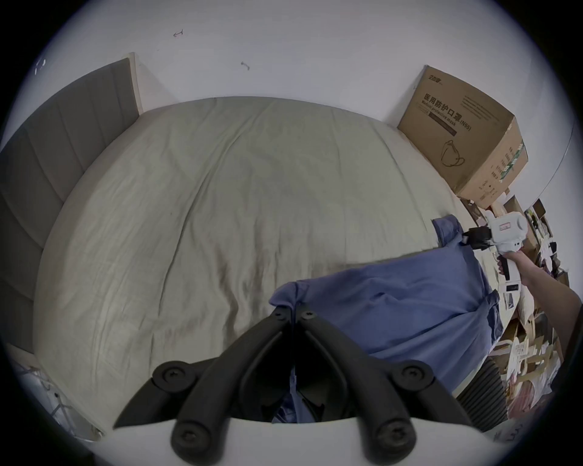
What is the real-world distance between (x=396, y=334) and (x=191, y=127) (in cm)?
70.4

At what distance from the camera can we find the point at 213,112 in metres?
0.497

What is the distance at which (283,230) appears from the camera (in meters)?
0.262

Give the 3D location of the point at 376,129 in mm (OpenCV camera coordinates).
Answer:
(403, -496, 659)

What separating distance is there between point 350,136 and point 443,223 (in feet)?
1.350

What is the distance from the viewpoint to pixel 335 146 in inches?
17.60

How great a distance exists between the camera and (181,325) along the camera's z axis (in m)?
0.165

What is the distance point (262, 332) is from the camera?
0.075 m

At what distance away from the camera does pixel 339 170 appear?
380 millimetres

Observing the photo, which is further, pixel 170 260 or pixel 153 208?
pixel 153 208

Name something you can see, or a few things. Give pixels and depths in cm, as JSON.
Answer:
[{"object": "bed", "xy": [219, 188], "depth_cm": 28.8}]

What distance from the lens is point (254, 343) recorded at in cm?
6.6

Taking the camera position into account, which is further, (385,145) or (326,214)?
(385,145)

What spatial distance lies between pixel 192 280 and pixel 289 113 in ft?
2.114

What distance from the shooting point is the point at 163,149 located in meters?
0.342

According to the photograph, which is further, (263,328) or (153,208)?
(153,208)

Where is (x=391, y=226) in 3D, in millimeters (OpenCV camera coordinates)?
(200, -15, 310)

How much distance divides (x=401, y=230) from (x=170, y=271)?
16.28 inches
